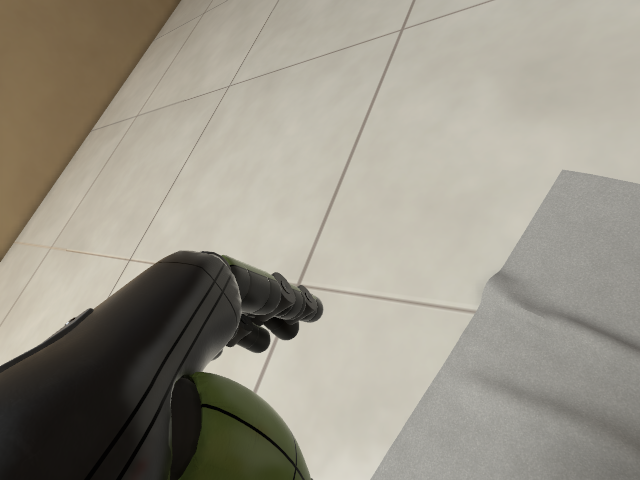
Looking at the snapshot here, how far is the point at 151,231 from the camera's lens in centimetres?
110.1

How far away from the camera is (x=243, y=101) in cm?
118.2

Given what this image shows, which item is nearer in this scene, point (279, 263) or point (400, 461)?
point (400, 461)

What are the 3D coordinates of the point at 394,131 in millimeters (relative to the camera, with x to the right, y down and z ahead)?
(131, -191, 751)

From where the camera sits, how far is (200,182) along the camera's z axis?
1082mm

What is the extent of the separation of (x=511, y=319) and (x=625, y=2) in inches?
19.60

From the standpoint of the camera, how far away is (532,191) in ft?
1.770

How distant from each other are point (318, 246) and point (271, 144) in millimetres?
363

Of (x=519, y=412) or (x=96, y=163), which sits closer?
(x=519, y=412)

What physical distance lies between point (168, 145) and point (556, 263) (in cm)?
118.1

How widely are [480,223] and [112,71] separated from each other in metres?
2.086

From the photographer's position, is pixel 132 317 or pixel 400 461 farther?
pixel 400 461

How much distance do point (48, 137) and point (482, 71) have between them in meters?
1.874

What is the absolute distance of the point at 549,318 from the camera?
0.440 metres

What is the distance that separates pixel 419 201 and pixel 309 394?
0.318 m

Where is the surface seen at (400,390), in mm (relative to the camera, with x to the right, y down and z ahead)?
(96, 179, 507)

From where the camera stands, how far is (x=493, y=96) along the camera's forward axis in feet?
2.162

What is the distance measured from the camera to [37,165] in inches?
72.50

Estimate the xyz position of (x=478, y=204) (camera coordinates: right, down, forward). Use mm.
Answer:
(214, -48, 576)

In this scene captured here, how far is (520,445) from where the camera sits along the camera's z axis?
41.0 cm

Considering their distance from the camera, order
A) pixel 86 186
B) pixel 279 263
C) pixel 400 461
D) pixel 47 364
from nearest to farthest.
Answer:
pixel 47 364 < pixel 400 461 < pixel 279 263 < pixel 86 186

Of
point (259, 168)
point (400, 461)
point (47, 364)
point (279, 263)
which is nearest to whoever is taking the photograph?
point (47, 364)

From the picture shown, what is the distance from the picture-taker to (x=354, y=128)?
2.701ft
